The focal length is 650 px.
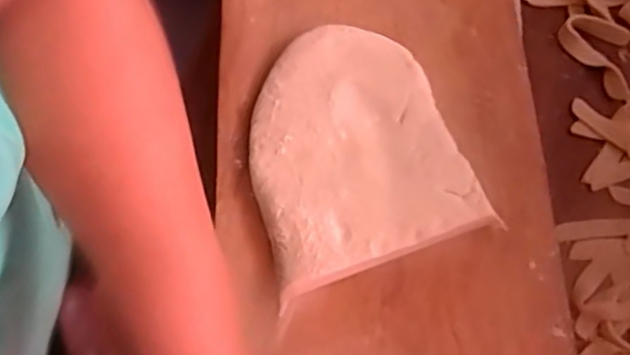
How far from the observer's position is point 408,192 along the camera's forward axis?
430 millimetres

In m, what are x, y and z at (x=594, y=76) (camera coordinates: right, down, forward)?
(0.241, -0.087, 0.562)

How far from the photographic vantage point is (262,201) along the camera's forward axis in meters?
0.438

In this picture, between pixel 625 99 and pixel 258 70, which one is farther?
pixel 625 99

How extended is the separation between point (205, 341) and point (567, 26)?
1.450 ft

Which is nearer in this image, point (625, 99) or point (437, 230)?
point (437, 230)

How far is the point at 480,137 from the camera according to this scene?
471 millimetres

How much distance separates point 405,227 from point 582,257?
6.78 inches

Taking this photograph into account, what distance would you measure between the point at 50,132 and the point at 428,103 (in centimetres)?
27.2

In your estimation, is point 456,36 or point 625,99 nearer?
point 456,36

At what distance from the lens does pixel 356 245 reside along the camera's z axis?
16.36 inches

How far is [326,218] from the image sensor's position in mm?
426

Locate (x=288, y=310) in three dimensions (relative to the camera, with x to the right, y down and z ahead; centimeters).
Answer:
(-1.7, 8.7, 42.5)

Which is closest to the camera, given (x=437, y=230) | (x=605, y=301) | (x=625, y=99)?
(x=437, y=230)

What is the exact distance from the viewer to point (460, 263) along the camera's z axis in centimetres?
43.6

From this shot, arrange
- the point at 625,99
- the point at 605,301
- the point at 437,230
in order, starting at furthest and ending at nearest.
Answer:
the point at 625,99 → the point at 605,301 → the point at 437,230

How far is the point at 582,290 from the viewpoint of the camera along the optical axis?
49.3 centimetres

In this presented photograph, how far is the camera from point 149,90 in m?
0.288

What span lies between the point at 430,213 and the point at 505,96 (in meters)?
0.119

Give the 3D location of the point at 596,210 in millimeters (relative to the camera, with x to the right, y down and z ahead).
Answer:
(224, 26, 521)

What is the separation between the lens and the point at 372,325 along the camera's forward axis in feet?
1.373

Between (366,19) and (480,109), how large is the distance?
0.362 ft

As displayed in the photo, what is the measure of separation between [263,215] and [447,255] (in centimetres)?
12.7
